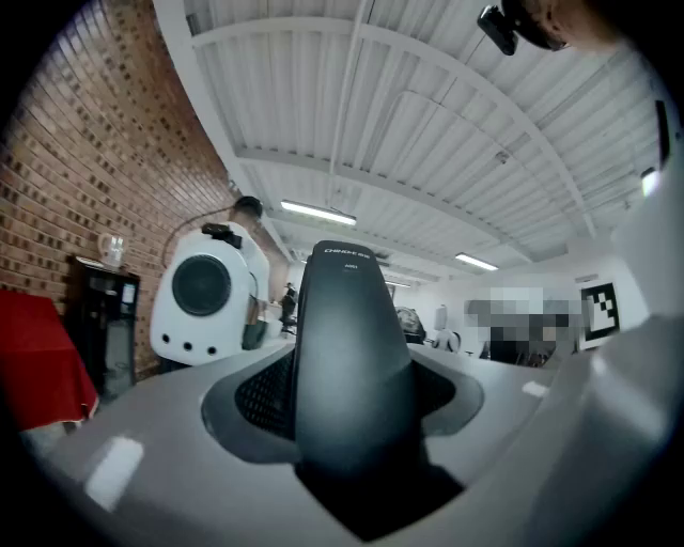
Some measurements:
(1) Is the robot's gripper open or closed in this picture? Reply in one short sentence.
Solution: I can't tell, because no gripper fingers can be clearly made out in the view.
(2) Estimate how far from the lens point (342, 276) is. No need to be exact. Tell me briefly.
Solution: 11 cm or so.
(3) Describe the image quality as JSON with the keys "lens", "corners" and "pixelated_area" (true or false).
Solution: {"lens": "wide fisheye", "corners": "dark", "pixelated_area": true}
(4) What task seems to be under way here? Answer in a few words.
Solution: No clear task can be seen.
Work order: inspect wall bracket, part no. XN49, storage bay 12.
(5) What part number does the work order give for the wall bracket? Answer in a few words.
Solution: Part no. XN49
